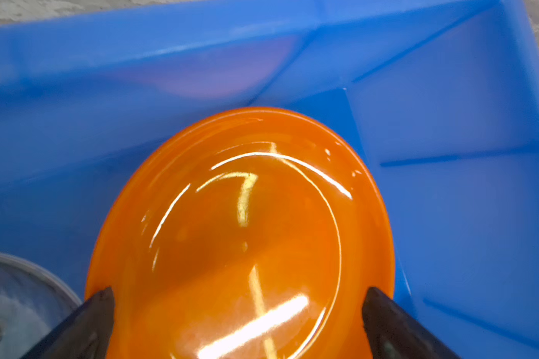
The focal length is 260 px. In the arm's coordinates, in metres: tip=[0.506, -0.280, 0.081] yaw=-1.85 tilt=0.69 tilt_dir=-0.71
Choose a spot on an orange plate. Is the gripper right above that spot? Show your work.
Orange plate: at (242, 248)
Going straight down, the gripper lands at: (221, 281)
Gap right in the image ≈ 0.010 m
Gap up in the image ≈ 0.013 m
Image right, in the arm's axes = (cos(yaw), sin(yaw)) = (cos(-1.85), sin(-1.85)) = (-0.276, -0.961)
Image up, in the arm's axes = (-sin(yaw), cos(yaw)) = (0.961, -0.276)
Move = gap right × image right + gap up × image up = 0.010 × (-0.276, -0.961) + 0.013 × (0.961, -0.276) = (0.010, -0.013) m
Goal = tip + move = (0.506, -0.280) + (0.010, -0.013) = (0.516, -0.293) m
Distance to move = √(0.010² + (-0.013)²) = 0.016 m
Lined up (within 0.02 m)? 0.016 < 0.02, so yes
